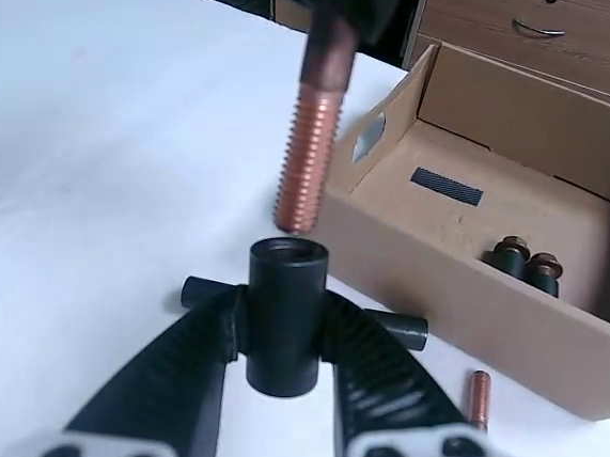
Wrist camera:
Question: How far away does the upright sleeve near 285,298 sit from the point where this was shot, in inches? Use a full sentence.
Answer: The upright sleeve near 285,298 sits 4.9 in from the camera.

Question: camera to the spot at 547,108 distance pls
Give it in inches. Use a full sentence.
Answer: The distance between the lens and the spot at 547,108 is 13.2 in.

Question: Say whether the spot at 154,145 is located less than 10 in from the camera that shot this. (Y/N)
Answer: N

Question: please estimate depth for the spot at 592,253
Give it in inches. Use a full sentence.
Answer: In this image, the depth of the spot at 592,253 is roughly 12.4 in.

Question: How far is the spot at 284,437 from where the picture was taken, in inches? Use a full sentence.
Answer: From the lens, the spot at 284,437 is about 8.9 in away.

Question: please estimate depth for the spot at 318,413
Give it in inches. Use a full sentence.
Answer: In this image, the depth of the spot at 318,413 is roughly 9.2 in.

